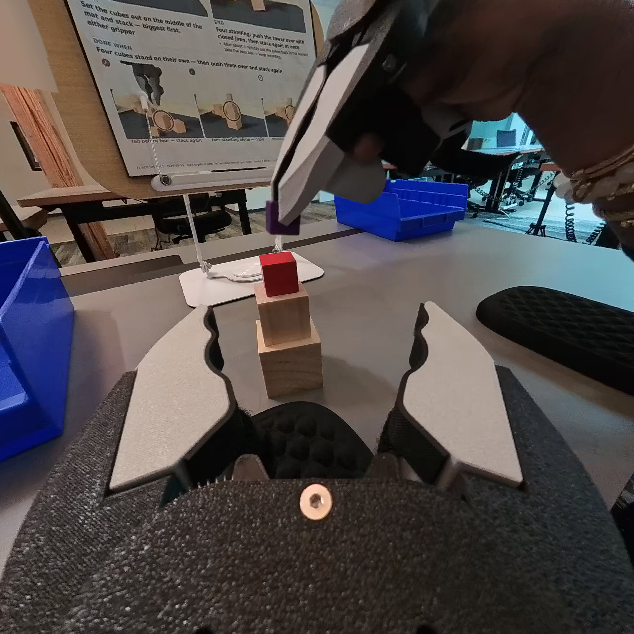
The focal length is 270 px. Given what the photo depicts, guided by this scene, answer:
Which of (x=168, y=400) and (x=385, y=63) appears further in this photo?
(x=385, y=63)

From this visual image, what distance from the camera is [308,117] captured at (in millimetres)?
165

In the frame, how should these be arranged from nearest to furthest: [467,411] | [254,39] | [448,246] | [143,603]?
1. [143,603]
2. [467,411]
3. [254,39]
4. [448,246]

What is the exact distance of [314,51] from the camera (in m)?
0.382

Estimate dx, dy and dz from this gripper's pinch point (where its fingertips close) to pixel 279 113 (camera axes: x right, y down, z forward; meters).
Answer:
(-0.053, -0.279, 0.231)

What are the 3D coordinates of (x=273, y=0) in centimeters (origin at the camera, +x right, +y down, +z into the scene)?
(-5.6, -40.9, 34.4)

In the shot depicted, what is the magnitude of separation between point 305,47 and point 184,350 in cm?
48.4

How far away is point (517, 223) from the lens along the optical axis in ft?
10.709

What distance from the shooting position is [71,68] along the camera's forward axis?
27.0 centimetres

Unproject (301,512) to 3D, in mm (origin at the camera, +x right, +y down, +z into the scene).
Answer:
(-3, 36, 49)

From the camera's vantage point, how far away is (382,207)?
601mm

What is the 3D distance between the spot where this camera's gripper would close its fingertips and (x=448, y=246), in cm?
51.5

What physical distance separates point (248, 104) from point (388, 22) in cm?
31.5

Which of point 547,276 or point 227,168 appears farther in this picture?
point 547,276

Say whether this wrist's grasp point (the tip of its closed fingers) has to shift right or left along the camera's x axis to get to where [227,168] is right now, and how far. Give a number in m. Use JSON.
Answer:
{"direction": "left", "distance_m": 0.119}

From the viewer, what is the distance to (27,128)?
1.776 m

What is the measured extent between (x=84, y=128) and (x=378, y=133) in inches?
13.11

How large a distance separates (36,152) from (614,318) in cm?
296.9

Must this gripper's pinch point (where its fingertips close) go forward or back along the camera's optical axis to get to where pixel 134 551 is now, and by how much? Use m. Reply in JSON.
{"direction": "back", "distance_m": 0.100}

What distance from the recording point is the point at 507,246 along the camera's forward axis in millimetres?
540

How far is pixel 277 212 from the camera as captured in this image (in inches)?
6.72

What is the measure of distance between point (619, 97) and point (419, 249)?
1.391 feet

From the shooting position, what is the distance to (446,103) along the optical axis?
0.540ft

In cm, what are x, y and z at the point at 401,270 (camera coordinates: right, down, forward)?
(14.7, -8.2, 46.4)

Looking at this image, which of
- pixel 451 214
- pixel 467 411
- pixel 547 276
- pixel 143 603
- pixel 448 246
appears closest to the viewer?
pixel 143 603

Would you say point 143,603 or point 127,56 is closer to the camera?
point 143,603

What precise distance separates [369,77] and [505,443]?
0.488 ft
